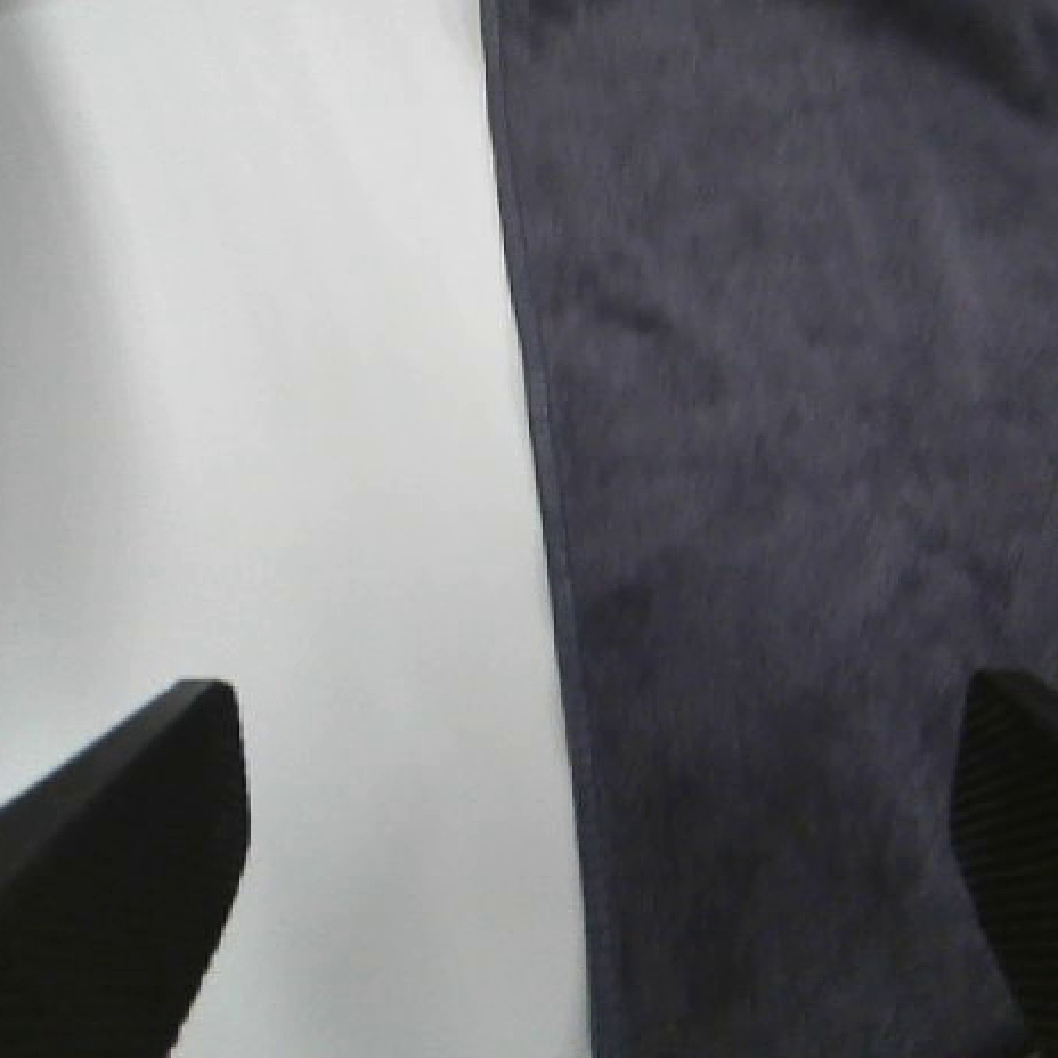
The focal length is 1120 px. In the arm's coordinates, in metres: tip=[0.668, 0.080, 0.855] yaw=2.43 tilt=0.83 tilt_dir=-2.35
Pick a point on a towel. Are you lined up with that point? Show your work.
Towel: at (901, 420)
Where the gripper would land if it went straight down: (540, 888)
Error right in the picture ≈ 0.091 m
Error up in the picture ≈ 0.114 m
Picture right, in the arm's axes = (cos(yaw), sin(yaw)) = (cos(2.43), sin(2.43)) = (-0.757, 0.653)
Picture up, in the arm's axes = (-sin(yaw), cos(yaw)) = (-0.653, -0.757)
Move = error right × picture right + error up × picture up = 0.091 × (-0.757, 0.653) + 0.114 × (-0.653, -0.757) = (-0.143, -0.027) m
Target = tip + move = (0.668, 0.080) + (-0.143, -0.027) = (0.525, 0.053) m
Length of the move = √((-0.143)² + (-0.027)²) = 0.146 m
Lined up (within 0.02 m)? 0.146 ≥ 0.02, so no
